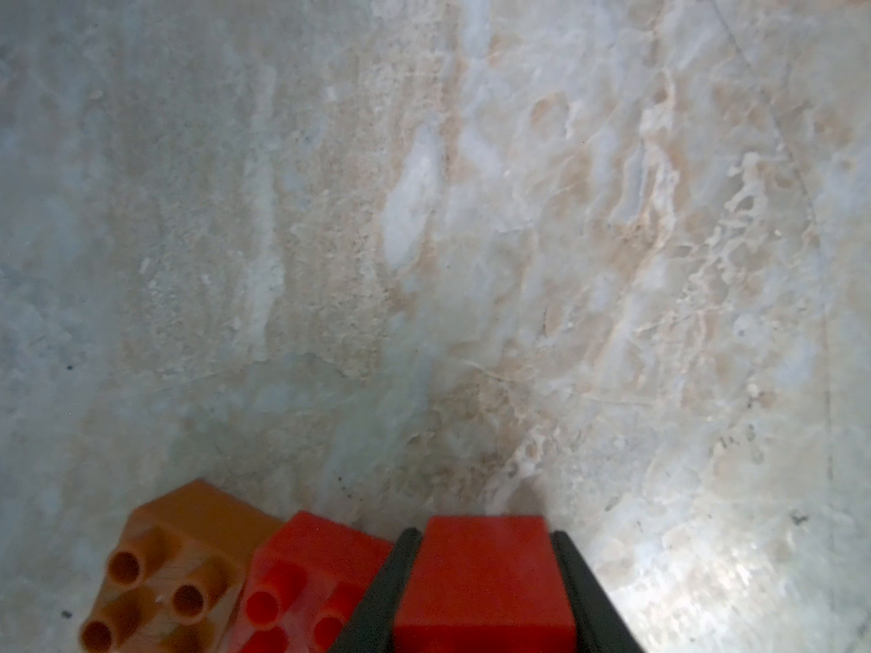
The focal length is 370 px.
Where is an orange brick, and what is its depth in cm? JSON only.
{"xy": [177, 564], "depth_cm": 8.9}
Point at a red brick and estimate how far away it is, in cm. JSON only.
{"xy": [484, 583], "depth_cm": 7.2}
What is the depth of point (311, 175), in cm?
10.5
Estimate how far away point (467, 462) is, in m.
0.102
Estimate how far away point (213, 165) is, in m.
0.107
